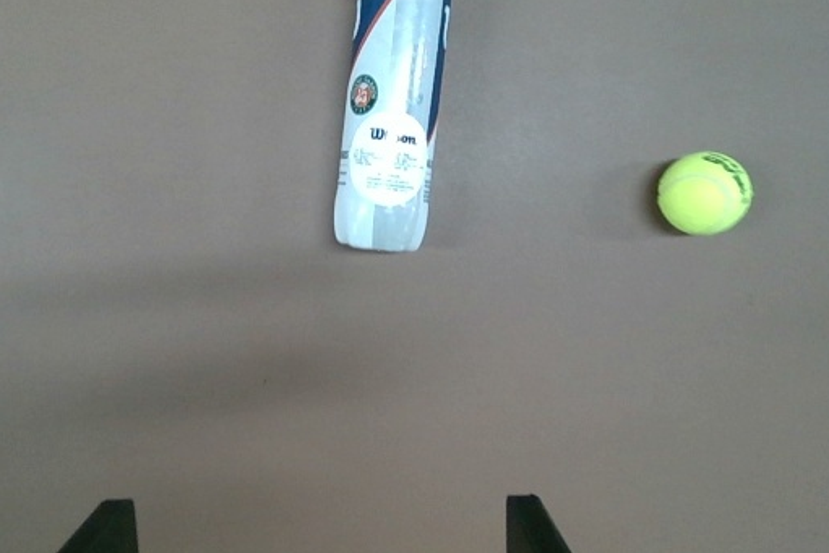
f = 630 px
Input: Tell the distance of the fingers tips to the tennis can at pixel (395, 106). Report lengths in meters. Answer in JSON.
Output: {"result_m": 0.362}
